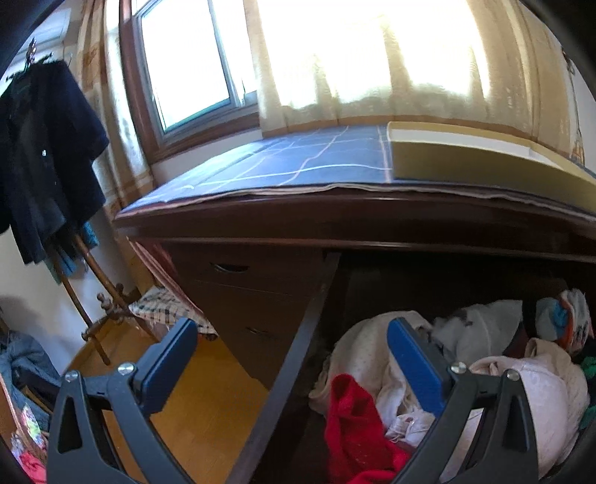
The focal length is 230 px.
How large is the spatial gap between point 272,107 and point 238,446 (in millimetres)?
1139

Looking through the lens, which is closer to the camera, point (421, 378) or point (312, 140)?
point (421, 378)

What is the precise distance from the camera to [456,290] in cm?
23.0

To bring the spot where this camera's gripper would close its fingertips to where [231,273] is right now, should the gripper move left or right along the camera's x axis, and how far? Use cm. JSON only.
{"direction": "left", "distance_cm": 9.4}

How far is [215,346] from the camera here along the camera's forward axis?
914 mm

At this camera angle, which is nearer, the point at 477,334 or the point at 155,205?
the point at 477,334

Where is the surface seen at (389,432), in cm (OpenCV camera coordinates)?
(5.8, 10.6, 9.6)

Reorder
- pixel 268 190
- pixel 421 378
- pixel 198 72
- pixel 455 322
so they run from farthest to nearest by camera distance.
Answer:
1. pixel 198 72
2. pixel 268 190
3. pixel 455 322
4. pixel 421 378

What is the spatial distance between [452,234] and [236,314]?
0.389 m

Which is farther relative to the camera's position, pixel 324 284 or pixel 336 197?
pixel 324 284

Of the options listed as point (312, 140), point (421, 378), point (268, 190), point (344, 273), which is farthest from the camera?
point (312, 140)

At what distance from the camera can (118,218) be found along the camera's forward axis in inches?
12.48

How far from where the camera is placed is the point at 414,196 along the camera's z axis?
14.4 centimetres

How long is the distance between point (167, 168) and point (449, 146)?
49.72 inches

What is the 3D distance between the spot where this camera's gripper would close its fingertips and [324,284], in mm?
68

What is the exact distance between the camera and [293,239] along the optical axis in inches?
8.41

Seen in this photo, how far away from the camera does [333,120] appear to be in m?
0.623

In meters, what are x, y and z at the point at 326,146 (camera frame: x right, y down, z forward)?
(0.054, -0.170, 0.328)

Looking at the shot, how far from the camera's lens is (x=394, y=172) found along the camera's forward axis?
16.4 centimetres

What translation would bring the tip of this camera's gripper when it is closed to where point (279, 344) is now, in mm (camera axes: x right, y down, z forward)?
(-24, 149, 309)

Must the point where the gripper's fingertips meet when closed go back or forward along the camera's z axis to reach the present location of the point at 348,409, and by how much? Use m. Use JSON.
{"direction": "back", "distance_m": 0.030}

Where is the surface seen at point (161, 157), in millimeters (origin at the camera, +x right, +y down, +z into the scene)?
(-707, -527, 1007)

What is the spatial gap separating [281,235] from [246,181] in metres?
0.074

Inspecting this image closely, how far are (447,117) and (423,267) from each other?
0.547 m

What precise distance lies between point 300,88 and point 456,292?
69.3 cm

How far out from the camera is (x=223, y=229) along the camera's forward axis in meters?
0.235

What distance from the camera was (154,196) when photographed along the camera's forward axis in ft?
1.073
